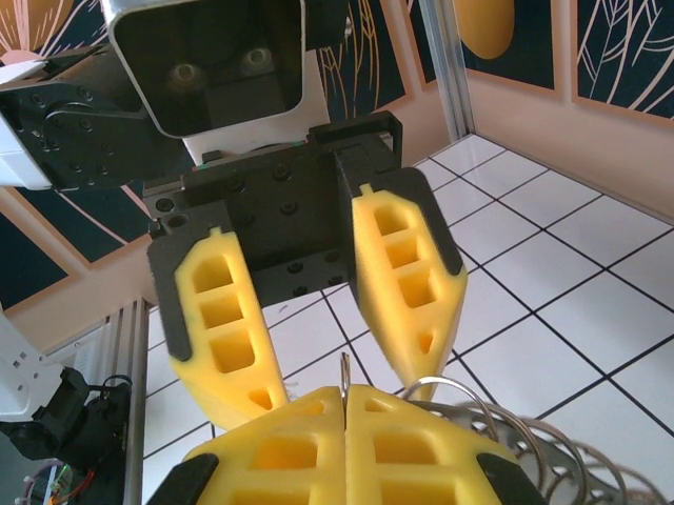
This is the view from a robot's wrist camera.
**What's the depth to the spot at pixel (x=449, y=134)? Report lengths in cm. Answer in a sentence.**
The depth of the spot at pixel (x=449, y=134) is 85.3 cm.

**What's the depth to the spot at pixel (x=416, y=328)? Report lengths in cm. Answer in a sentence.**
The depth of the spot at pixel (x=416, y=328) is 11.5 cm.

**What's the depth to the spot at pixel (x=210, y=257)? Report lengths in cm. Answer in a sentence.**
The depth of the spot at pixel (x=210, y=257) is 12.4 cm.

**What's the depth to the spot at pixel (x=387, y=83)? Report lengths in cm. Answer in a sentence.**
The depth of the spot at pixel (x=387, y=83) is 75.9 cm.

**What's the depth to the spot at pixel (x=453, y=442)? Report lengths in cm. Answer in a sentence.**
The depth of the spot at pixel (x=453, y=442) is 6.6 cm.

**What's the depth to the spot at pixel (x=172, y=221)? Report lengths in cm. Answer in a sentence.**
The depth of the spot at pixel (x=172, y=221) is 13.7 cm.

